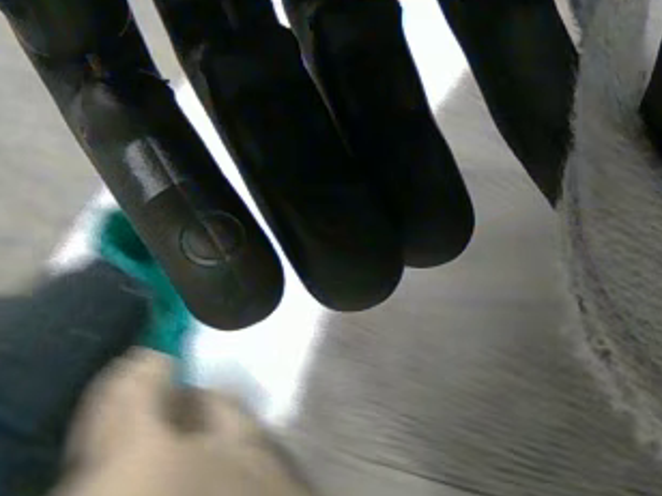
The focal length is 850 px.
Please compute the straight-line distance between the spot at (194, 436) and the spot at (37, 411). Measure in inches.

1.5 inches

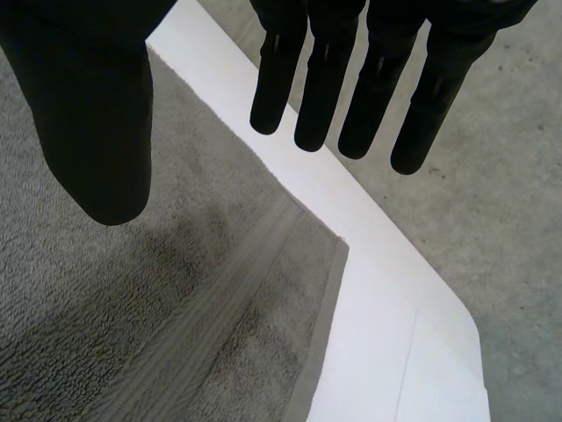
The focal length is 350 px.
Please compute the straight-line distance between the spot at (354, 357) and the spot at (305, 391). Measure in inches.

2.9 inches

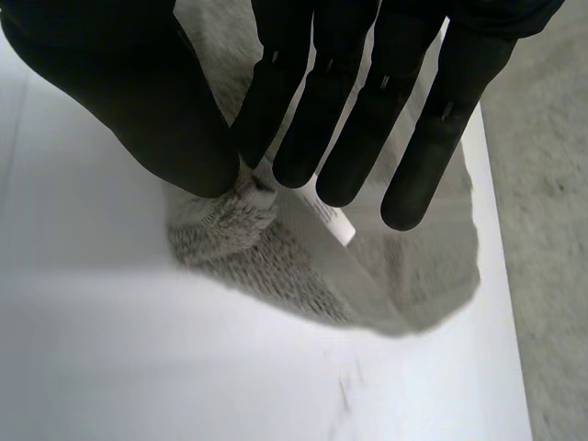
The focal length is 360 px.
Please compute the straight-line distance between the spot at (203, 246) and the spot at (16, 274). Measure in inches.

2.3 inches

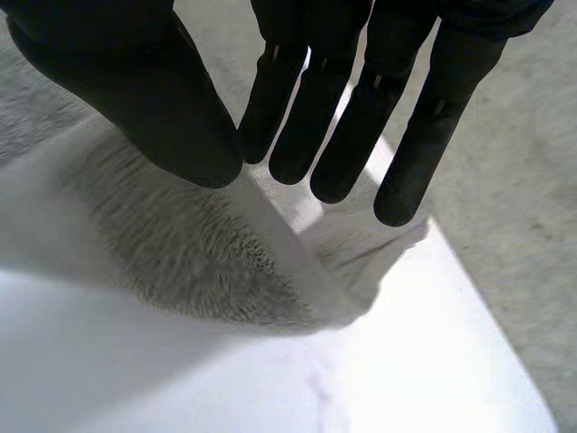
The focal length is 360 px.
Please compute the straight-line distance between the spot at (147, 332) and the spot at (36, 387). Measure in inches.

1.6 inches

